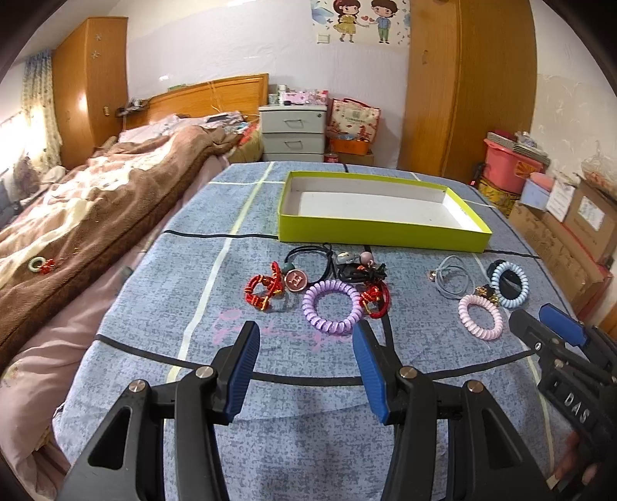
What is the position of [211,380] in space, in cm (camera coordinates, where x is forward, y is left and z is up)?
(7.1, 3.2, -4.0)

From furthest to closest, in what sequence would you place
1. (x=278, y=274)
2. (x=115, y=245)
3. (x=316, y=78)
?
(x=316, y=78), (x=115, y=245), (x=278, y=274)

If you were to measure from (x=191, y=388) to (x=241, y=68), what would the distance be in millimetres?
2051

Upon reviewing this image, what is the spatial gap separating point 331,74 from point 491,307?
6.064 ft

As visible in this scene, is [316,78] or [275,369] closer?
[275,369]

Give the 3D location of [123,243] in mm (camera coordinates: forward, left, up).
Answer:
(410, 399, 48)

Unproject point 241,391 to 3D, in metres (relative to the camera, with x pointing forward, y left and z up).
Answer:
(0.079, 0.024, -0.048)

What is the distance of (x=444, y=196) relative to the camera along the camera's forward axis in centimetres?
35.7

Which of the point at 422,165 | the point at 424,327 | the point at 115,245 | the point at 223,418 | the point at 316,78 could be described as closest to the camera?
the point at 223,418

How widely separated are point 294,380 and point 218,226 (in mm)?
216

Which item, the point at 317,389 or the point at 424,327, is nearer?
the point at 317,389

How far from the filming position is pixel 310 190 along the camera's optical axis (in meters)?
0.365

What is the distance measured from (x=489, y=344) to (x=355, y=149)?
5.350ft

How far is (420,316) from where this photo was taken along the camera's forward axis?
0.185 metres

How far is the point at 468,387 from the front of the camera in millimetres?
62

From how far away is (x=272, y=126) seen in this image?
1224 millimetres

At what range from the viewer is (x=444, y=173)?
3.238ft

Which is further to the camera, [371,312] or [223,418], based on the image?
[371,312]

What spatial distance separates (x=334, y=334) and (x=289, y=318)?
3.9 centimetres

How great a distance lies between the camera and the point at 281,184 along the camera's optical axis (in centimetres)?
38.7

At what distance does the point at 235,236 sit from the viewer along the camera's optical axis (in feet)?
0.883

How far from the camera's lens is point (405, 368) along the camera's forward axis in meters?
0.077

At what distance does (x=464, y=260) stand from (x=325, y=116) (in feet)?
4.172
